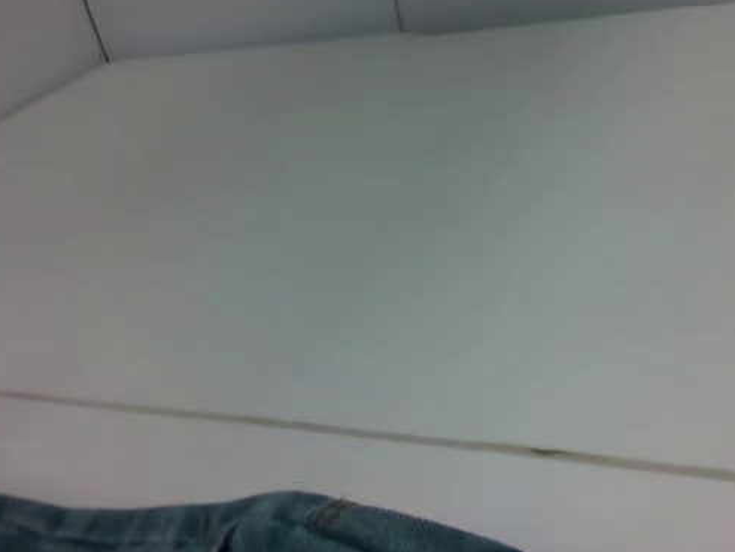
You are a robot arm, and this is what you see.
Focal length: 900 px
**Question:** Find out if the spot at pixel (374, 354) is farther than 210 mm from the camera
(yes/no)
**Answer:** yes

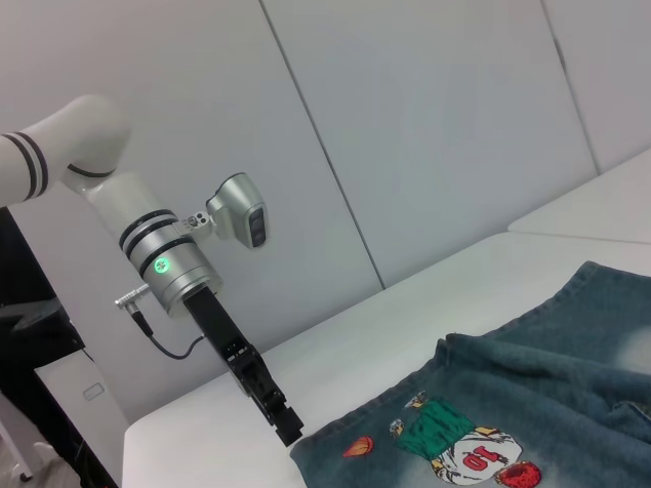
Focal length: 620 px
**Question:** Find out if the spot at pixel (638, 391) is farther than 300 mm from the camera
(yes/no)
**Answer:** yes

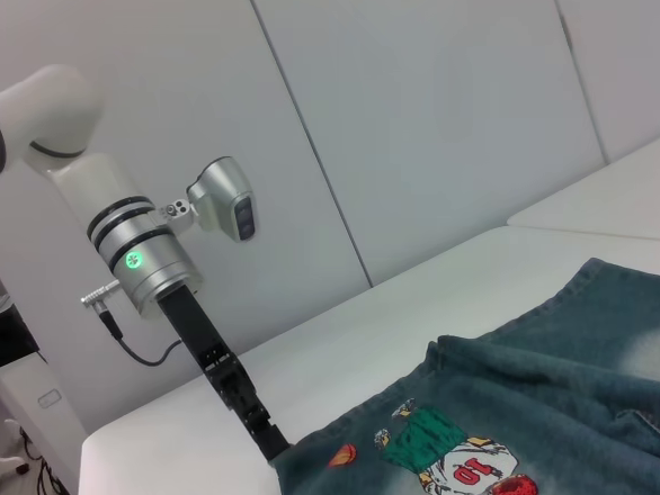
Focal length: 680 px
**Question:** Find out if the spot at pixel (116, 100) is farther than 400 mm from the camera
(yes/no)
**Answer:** yes

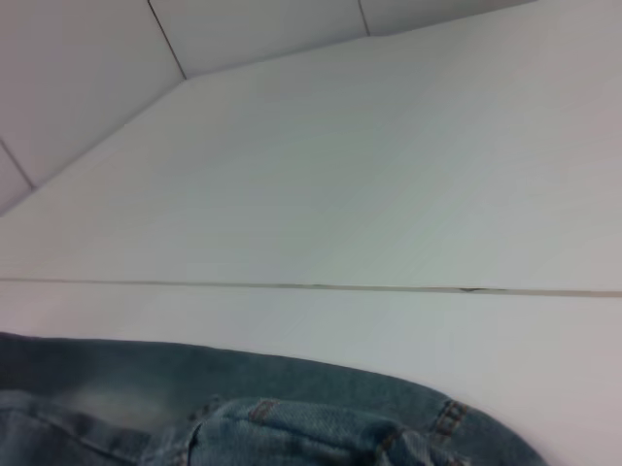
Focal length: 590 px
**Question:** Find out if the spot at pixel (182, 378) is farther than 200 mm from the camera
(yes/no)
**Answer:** yes

